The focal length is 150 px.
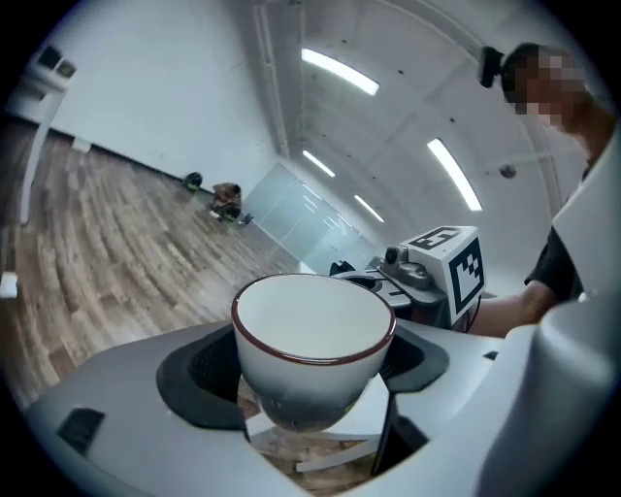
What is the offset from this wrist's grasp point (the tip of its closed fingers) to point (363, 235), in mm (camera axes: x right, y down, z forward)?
(1984, -540, 5370)

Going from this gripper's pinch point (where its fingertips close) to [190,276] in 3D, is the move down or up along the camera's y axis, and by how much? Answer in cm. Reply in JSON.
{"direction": "down", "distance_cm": 19.9}

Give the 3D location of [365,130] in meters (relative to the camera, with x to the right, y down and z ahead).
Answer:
(1.287, -2.834, 2.860)

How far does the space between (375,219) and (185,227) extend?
578.3 cm

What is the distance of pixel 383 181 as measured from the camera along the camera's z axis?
3.990 m

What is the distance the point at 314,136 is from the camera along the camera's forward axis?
4.264 m

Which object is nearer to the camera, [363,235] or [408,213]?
[408,213]

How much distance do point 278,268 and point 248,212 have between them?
314.3cm

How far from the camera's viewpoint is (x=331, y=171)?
4205 millimetres

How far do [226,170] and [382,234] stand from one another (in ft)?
19.111

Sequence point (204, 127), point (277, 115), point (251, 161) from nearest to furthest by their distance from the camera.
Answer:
point (204, 127), point (277, 115), point (251, 161)

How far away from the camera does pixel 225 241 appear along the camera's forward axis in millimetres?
2208

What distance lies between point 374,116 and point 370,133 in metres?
0.496

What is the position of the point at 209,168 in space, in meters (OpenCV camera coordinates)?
(-2.558, -1.985, 2.948)

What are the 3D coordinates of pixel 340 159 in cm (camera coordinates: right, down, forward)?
(93.7, -293.8, 439.7)

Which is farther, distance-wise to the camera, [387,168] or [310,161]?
[310,161]

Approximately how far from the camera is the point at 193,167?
253.5cm

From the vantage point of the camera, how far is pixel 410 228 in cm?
455.9

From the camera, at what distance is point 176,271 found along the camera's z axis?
0.980 meters

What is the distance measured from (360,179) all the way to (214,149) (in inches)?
171.48

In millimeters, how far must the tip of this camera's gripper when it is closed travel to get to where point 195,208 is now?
3127

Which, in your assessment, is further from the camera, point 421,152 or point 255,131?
point 255,131

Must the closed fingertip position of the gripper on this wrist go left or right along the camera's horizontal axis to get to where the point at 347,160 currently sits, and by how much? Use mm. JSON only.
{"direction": "right", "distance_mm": 1173}

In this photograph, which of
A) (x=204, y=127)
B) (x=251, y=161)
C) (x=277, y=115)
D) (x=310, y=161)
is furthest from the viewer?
(x=310, y=161)

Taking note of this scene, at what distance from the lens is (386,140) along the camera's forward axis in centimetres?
267.7

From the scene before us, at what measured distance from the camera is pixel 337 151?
4292 mm

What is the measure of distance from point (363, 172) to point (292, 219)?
2.933 metres
